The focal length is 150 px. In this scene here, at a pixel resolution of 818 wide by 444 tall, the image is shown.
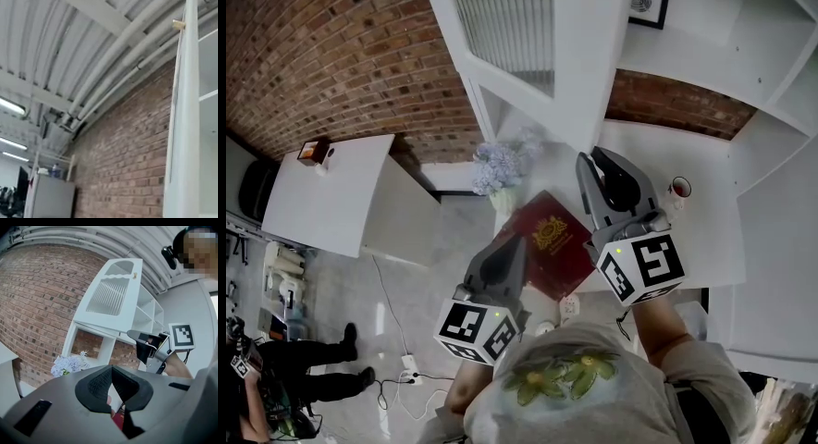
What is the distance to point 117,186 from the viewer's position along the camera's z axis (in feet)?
3.903

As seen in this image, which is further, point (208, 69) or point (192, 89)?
point (208, 69)

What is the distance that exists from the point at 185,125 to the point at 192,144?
0.018 m

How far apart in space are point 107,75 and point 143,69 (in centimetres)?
52.6

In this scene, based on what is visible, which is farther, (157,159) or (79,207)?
(79,207)

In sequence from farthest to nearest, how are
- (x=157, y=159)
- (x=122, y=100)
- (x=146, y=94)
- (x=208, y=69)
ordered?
(x=122, y=100), (x=146, y=94), (x=157, y=159), (x=208, y=69)

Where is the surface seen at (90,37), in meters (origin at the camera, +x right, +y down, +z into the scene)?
(-0.251, -0.829, 1.932)

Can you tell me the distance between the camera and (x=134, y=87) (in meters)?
1.823

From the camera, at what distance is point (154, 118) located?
1.137m

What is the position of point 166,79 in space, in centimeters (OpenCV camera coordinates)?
(45.6, -26.5, 126.6)

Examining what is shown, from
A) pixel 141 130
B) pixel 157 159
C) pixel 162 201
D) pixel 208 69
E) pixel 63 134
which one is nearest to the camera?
pixel 208 69

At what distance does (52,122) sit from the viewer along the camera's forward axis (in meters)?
3.446

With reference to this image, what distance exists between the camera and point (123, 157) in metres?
1.300

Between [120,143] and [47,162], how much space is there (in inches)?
74.08

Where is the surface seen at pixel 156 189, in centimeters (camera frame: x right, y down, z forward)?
(23.8, 45.4, 77.2)

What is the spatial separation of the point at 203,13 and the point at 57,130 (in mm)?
3322

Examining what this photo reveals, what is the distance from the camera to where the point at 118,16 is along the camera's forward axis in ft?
5.106

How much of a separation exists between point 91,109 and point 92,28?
105.4cm

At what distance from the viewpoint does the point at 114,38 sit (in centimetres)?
182.8

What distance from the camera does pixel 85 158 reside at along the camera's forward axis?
2.358 meters

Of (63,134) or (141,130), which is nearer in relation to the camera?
(141,130)

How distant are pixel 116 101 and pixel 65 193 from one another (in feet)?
4.525

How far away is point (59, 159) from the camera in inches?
109.67
